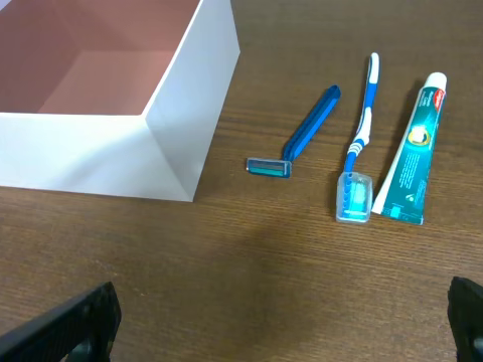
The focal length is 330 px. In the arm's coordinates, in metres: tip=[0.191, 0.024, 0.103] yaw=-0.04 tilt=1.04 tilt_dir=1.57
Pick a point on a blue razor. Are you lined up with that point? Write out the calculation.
Blue razor: pixel (261, 166)
Where the gripper would land, going straight down: (288, 352)
Offset right in the image ~ -0.019 m
Offset up in the image ~ 0.133 m
Image right, in the arm's axes = (cos(yaw), sin(yaw)) = (cos(-0.04), sin(-0.04)) = (0.999, -0.040)
Image up, in the arm's axes = (-sin(yaw), cos(yaw)) = (0.040, 0.999)
Move = offset right * image right + offset up * image up = -0.019 * (0.999, -0.040) + 0.133 * (0.040, 0.999) = (-0.014, 0.134) m
Goal = tip + move = (0.191, 0.024) + (-0.014, 0.134) = (0.177, 0.158) m
Length of the move = sqrt((-0.014)**2 + 0.134**2) = 0.135 m
Lined up (within 0.02 m)? 0.135 >= 0.02, so no
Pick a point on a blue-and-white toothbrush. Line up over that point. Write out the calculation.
Blue-and-white toothbrush: pixel (354, 191)
Where the gripper would land, going straight down: (288, 352)
Offset right in the image ~ 0.050 m
Offset up in the image ~ 0.101 m
Image right, in the arm's axes = (cos(yaw), sin(yaw)) = (cos(-0.04), sin(-0.04)) = (0.999, -0.040)
Image up, in the arm's axes = (-sin(yaw), cos(yaw)) = (0.040, 0.999)
Move = offset right * image right + offset up * image up = 0.050 * (0.999, -0.040) + 0.101 * (0.040, 0.999) = (0.054, 0.099) m
Goal = tip + move = (0.191, 0.024) + (0.054, 0.099) = (0.245, 0.123) m
Length of the move = sqrt(0.054**2 + 0.099**2) = 0.113 m
Lined up already (within 0.02 m)? 0.113 >= 0.02, so no
